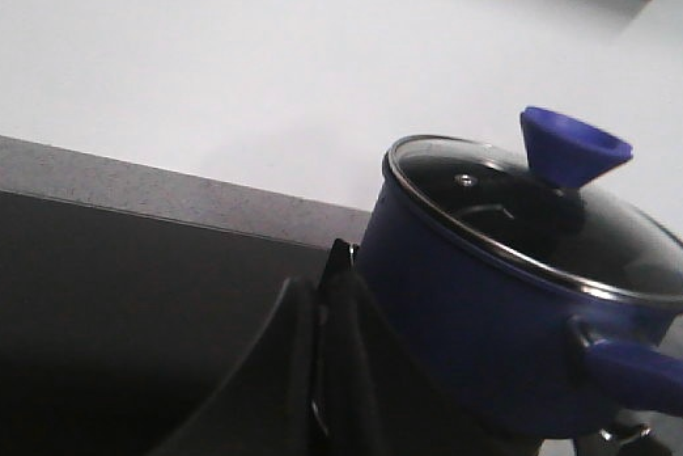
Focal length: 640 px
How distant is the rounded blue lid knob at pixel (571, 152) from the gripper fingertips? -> 22.6 cm
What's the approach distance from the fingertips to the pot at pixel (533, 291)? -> 13.5 cm
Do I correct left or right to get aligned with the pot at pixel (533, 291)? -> right
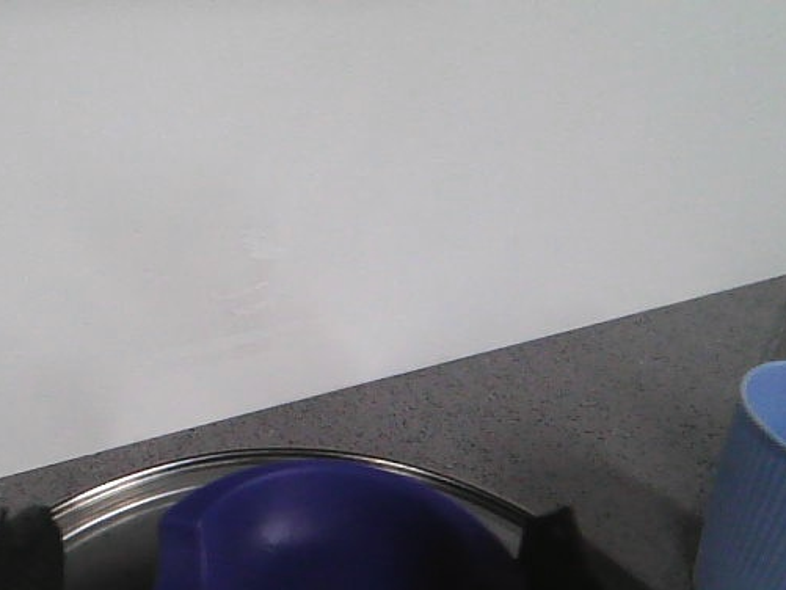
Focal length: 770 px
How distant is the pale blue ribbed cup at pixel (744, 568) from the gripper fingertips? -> 28.6 cm
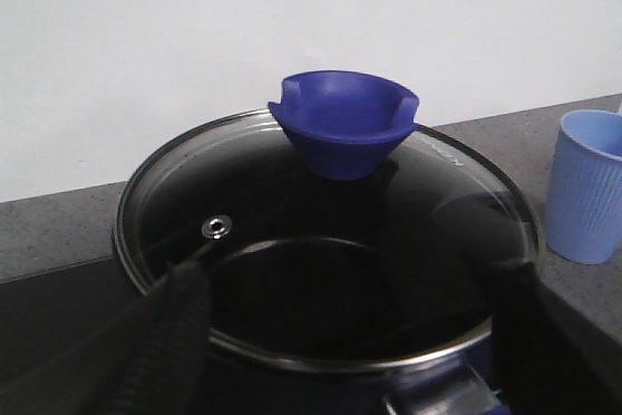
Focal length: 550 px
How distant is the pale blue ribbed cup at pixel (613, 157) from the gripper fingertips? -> 32.0 cm
